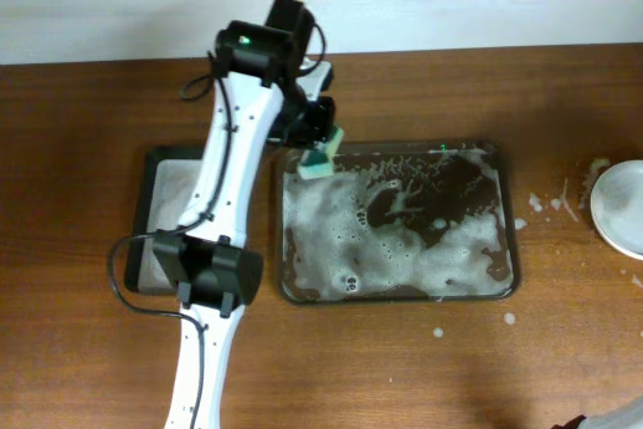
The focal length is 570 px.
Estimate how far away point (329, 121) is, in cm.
75.6
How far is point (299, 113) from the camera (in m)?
0.724
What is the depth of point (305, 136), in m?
0.758
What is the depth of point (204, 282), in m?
0.633
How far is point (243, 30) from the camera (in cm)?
60.2
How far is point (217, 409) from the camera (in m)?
0.700
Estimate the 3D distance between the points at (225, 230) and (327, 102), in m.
0.272
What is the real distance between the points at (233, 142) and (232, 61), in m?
0.087
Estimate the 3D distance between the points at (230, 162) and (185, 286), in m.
0.156
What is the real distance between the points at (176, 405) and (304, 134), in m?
0.374
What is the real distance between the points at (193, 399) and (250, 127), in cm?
32.3
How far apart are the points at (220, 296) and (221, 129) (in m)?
0.187
